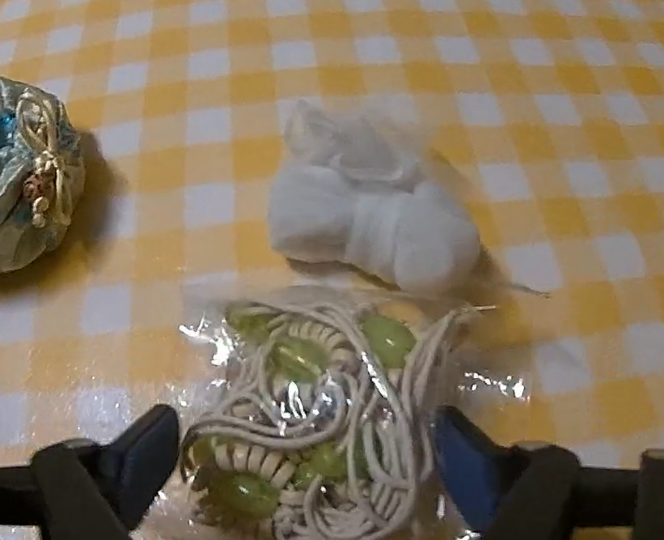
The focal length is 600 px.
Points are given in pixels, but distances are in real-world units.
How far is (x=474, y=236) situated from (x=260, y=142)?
0.331ft

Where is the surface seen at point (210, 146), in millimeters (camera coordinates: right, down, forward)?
(-49, -50, 238)

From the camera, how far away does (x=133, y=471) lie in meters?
0.103

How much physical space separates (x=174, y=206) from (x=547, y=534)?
18.9 centimetres

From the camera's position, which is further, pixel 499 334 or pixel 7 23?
pixel 7 23

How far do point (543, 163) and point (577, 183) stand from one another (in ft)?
0.053

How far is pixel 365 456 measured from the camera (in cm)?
13.2

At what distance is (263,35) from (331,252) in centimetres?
13.3

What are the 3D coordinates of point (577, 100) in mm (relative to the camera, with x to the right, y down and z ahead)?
(115, -79, 258)

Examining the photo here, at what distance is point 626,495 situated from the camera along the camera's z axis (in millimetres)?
82

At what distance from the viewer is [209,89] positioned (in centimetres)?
25.3

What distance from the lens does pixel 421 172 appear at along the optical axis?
0.195 metres

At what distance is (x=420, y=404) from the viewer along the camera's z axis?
0.136 m

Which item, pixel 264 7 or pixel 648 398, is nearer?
pixel 648 398

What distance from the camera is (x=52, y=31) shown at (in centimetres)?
27.8

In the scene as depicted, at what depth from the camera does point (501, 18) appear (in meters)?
0.282

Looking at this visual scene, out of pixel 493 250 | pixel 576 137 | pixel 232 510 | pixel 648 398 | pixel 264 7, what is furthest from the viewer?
pixel 264 7

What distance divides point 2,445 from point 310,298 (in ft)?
0.401

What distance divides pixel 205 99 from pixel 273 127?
1.40 inches

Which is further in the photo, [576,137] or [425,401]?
[576,137]

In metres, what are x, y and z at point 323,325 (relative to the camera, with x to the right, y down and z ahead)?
(-0.002, 0.014, 0.148)

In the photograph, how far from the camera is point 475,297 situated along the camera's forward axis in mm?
209

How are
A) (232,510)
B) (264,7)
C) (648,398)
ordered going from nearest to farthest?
(232,510) → (648,398) → (264,7)
